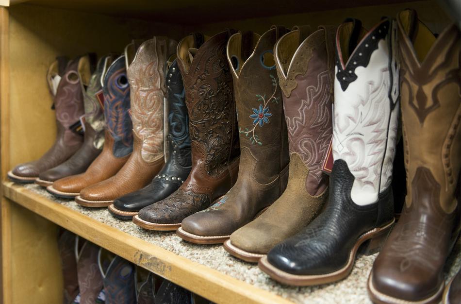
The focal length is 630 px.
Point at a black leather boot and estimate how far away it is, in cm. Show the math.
Position in the image: (172, 155)
Edges: (130, 219), (175, 61)
Span in the image = √((175 - 130)² + (219 - 61)²) = 164 px
Real span ≈ 30.0 cm
Depth = focal length · real span / span in the image = 630 · 30.0 / 164 = 115.2 cm
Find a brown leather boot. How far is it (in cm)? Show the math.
Position in the image: (302, 140)
Edges: (257, 261), (321, 27)
Span in the image = √((321 - 257)² + (261 - 27)²) = 243 px
Real span ≈ 36.5 cm
Depth = focal length · real span / span in the image = 630 · 36.5 / 243 = 94.6 cm
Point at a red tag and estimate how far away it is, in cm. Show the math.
Position in the image: (328, 160)
Edges: (326, 173), (332, 137)
Span in the image = √((332 - 326)² + (173 - 137)²) = 36 px
Real span ≈ 5.4 cm
Depth = focal length · real span / span in the image = 630 · 5.4 / 36 = 94.5 cm
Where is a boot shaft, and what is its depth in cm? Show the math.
Position in the image: (366, 106)
Edges: (358, 21), (367, 203)
Span in the image = √((367 - 358)² + (203 - 21)²) = 182 px
Real span ≈ 25.5 cm
Depth = focal length · real span / span in the image = 630 · 25.5 / 182 = 88.3 cm
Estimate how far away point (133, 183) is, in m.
1.223
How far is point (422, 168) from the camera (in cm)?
82.5
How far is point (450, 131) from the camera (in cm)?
79.9
